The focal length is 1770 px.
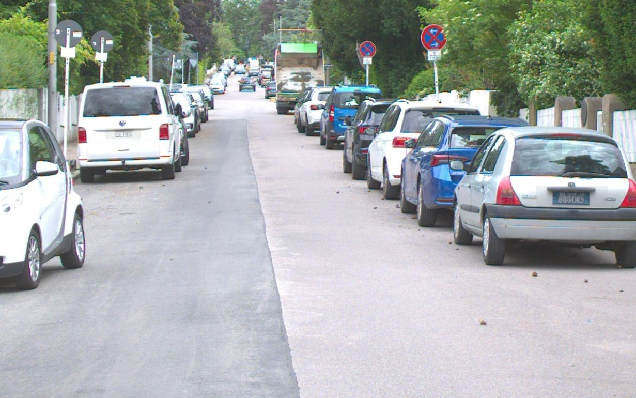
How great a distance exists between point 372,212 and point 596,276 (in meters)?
8.89

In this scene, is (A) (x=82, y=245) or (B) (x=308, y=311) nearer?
(B) (x=308, y=311)

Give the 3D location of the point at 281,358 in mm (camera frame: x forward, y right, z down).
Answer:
(11186, -230, 1000)

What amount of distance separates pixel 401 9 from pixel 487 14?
34.7 m

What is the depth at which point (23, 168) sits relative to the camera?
17596 millimetres

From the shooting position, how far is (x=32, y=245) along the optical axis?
15.8 meters

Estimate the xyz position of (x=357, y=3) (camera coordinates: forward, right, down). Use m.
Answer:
(74.11, 1.68, -8.13)

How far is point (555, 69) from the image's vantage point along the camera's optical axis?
36.7 metres

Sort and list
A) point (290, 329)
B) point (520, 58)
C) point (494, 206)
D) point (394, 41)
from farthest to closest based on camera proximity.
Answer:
point (394, 41) > point (520, 58) > point (494, 206) > point (290, 329)

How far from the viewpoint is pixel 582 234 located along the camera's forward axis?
17.6m

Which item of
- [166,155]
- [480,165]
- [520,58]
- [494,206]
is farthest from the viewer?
[520,58]

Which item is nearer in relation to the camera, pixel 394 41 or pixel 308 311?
pixel 308 311

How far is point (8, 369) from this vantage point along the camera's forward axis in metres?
11.2

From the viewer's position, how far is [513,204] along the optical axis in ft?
58.3

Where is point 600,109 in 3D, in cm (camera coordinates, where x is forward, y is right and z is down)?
(3627, 579, -183)

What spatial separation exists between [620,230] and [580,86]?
18.7 m

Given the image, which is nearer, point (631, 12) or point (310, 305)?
point (310, 305)

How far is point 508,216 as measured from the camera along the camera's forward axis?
58.4 feet

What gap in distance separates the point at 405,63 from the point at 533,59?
125ft

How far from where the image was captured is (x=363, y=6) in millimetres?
74858

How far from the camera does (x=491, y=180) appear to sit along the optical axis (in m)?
18.1

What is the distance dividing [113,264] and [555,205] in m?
4.56

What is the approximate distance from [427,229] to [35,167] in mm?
7721
